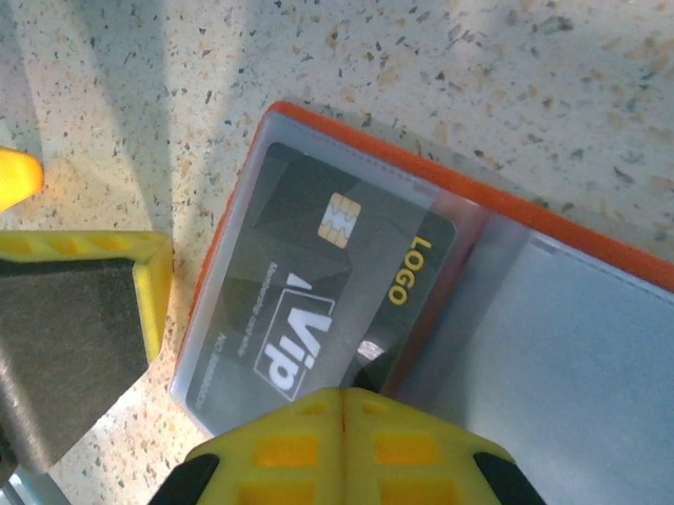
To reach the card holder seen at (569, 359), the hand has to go right.
